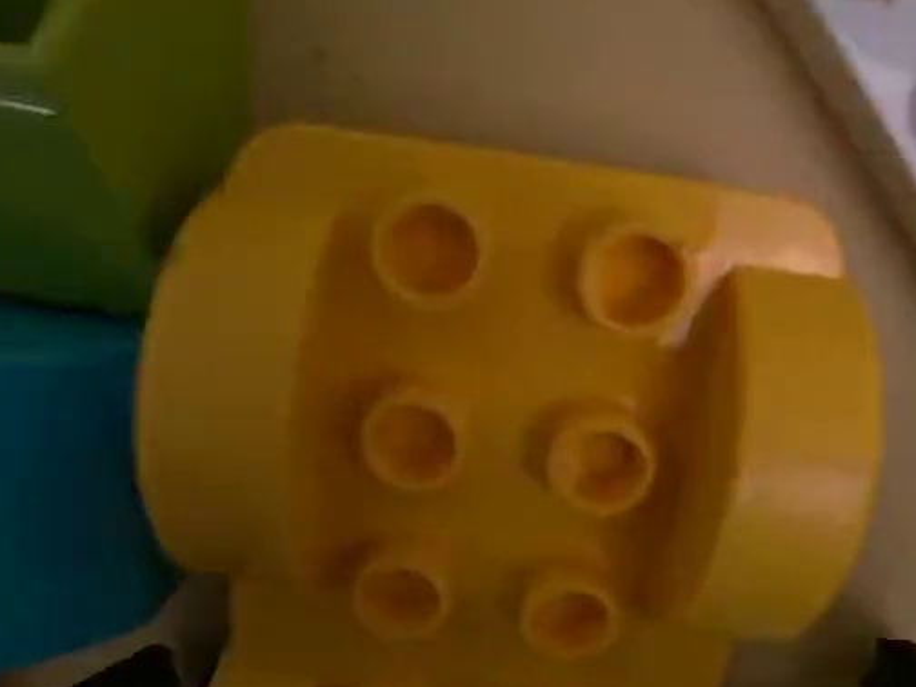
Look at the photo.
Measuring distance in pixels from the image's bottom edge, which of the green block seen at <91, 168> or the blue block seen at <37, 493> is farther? the green block
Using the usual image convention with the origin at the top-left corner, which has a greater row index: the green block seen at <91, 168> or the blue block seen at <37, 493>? the blue block
